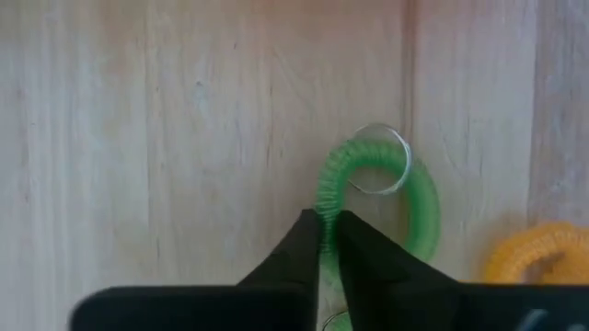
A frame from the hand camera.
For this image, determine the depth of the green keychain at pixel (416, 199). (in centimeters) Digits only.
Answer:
9.7
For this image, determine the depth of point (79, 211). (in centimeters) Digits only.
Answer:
10.3
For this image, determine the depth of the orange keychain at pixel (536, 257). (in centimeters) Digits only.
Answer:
9.5
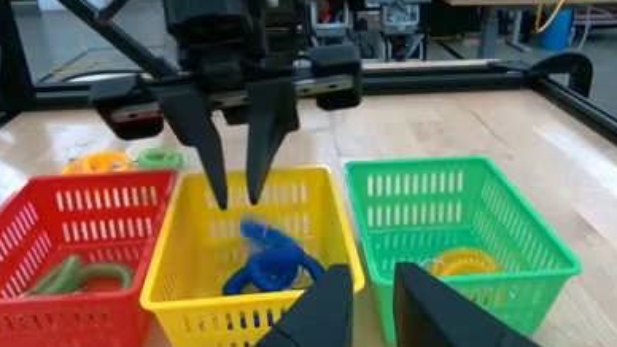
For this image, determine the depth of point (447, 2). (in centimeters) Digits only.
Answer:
213.5
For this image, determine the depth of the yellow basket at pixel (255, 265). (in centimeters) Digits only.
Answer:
31.4
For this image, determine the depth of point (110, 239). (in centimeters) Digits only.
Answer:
39.1
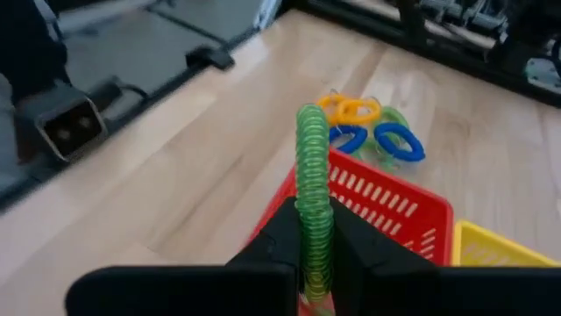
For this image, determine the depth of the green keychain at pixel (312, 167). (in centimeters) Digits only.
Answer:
8.2
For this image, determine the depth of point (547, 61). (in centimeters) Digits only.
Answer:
40.8
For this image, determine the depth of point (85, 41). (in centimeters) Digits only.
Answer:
174.7
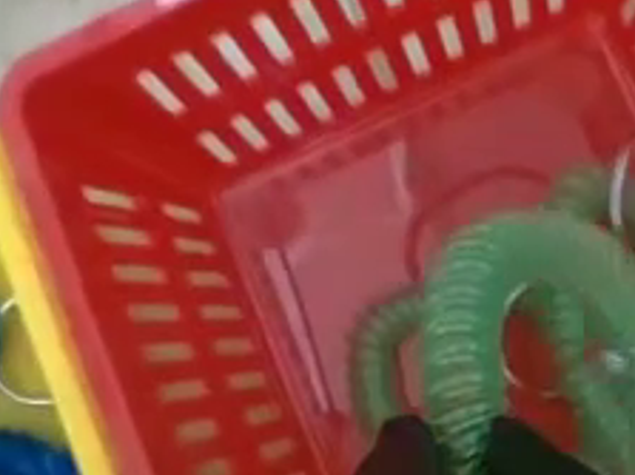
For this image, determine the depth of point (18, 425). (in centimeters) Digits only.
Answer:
19.4
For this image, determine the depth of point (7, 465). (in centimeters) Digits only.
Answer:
18.0
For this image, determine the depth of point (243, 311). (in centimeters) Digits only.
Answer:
18.1
